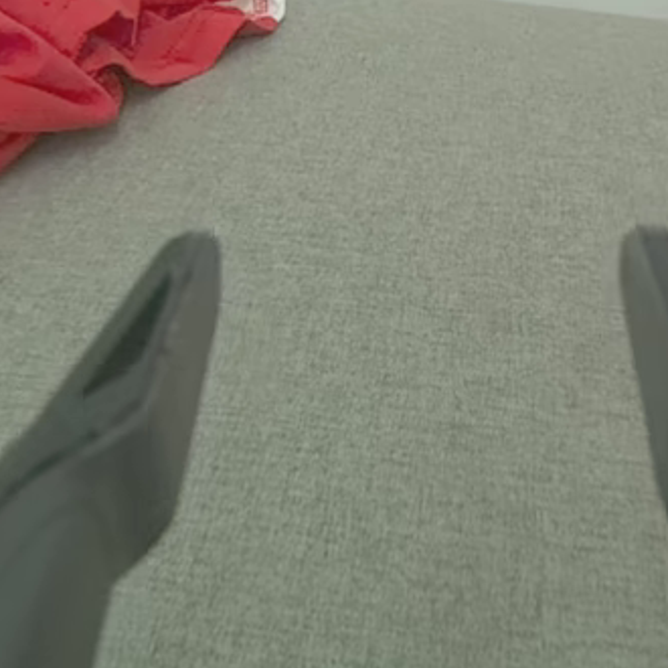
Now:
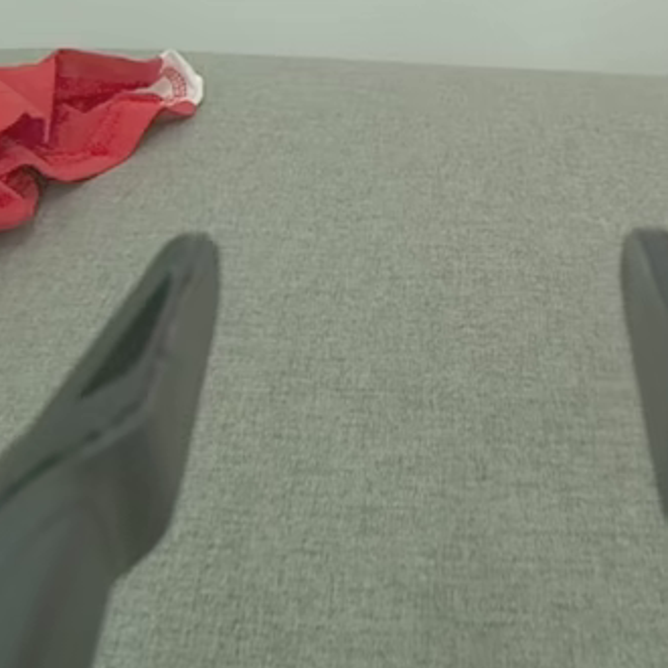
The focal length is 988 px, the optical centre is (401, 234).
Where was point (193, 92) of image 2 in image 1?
[274, 8]
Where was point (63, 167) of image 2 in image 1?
[148, 70]
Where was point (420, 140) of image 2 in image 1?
[506, 72]
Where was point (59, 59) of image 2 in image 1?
out of view
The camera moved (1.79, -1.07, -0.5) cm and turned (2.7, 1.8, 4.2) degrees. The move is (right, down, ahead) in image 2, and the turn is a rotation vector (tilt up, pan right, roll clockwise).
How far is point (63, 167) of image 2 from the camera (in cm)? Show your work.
In image 1: (148, 70)
Lens distortion: small
Corrected for the turn = (148, 70) rotated by (-2.7, -1.8, -4.2) degrees = (107, 136)
Shift in x = 107 - 63 = 44 px
Pixels from centre = 107 - 401 = -294 px
Depth = (focal length · move right - pixels from centre · move ahead) / shift = (988 · 1.79 - (-294) · (-0.5)) / 44 = (1768.52 - 147) / 44 = 1621.52 / 44 = 36.9 cm
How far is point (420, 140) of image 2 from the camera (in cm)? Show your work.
In image 1: (506, 72)
Lens distortion: small
Corrected for the turn = (506, 72) rotated by (-2.7, -1.8, -4.2) degrees = (464, 114)
Shift in x = 464 - 420 = 44 px
Pixels from centre = 464 - 401 = 63 px
Depth = (focal length · move right - pixels from centre · move ahead) / shift = (988 · 1.79 - 63 · (-0.5)) / 44 = (1768.52 - (-31.5)) / 44 = 1800.02 / 44 = 40.9 cm
